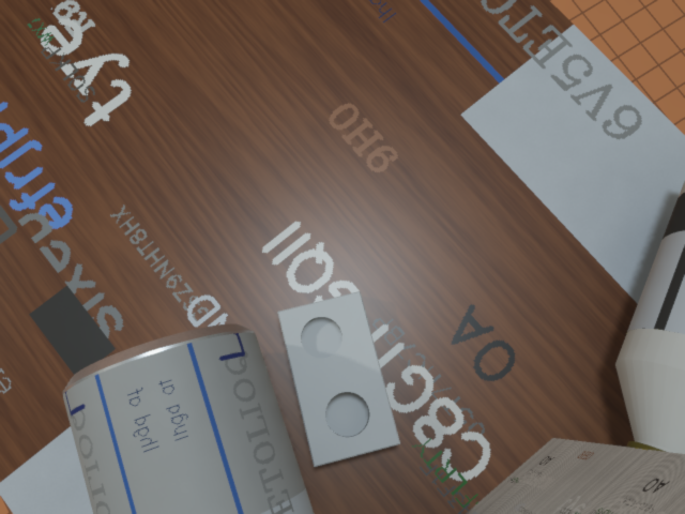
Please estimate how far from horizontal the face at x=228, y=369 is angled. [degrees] 44°.
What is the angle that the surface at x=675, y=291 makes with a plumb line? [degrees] 31°.
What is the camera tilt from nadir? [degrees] 13°.
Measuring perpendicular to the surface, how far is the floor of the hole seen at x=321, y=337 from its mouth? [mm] 5 mm.
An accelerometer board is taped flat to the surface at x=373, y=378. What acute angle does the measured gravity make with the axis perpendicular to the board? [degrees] 0°.
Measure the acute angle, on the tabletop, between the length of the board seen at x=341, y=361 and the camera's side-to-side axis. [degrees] 76°.
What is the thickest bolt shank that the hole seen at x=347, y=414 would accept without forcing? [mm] 19 mm.
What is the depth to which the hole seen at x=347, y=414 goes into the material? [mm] 9 mm.
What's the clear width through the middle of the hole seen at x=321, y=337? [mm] 18 mm.
